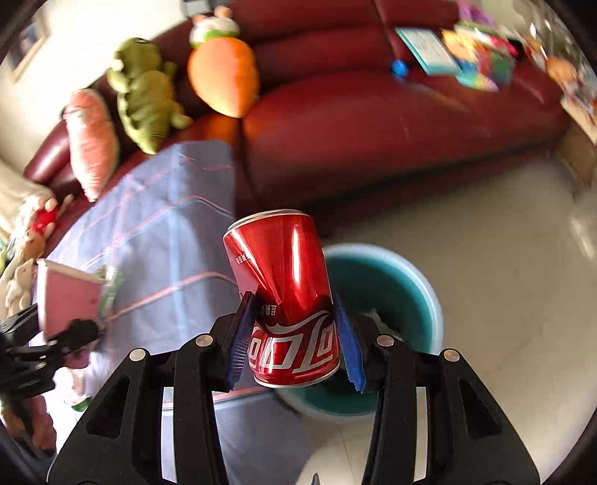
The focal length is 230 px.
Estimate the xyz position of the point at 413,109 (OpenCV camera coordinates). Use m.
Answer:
(0.317, -0.352, 0.480)

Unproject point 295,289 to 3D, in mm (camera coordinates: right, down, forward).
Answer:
(0, 24, 110)

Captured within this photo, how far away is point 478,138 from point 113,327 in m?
0.959

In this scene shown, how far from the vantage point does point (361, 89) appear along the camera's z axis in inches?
22.88

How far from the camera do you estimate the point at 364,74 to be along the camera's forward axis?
681mm

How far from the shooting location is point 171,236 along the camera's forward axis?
0.326m

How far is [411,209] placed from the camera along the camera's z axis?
813mm

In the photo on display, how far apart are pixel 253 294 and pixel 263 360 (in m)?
0.035

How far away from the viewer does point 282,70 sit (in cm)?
71.2

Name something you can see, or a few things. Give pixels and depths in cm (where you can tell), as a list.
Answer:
- cup (67, 295)
- teal trash bin (396, 284): 31.0 cm
- dented red cola can (287, 299): 10.9 cm

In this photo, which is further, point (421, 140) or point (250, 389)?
point (421, 140)

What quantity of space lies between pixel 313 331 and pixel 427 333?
231 millimetres

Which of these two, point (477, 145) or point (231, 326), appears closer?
point (231, 326)

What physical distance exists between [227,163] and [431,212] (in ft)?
2.477

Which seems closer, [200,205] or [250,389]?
[250,389]

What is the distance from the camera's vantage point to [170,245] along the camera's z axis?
1.044 feet

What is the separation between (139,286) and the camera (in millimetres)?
291

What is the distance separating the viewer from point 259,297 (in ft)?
0.370
